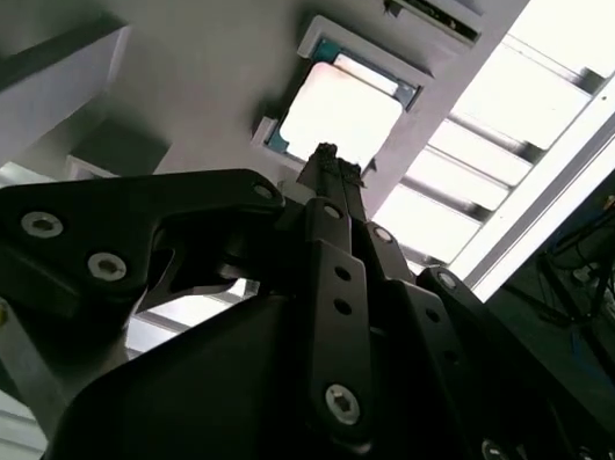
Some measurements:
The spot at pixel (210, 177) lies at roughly 10.8 centimetres from the camera.
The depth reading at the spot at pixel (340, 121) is 19.6 centimetres.
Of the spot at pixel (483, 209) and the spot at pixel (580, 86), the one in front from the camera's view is the spot at pixel (580, 86).
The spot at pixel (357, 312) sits 8.5 centimetres from the camera.
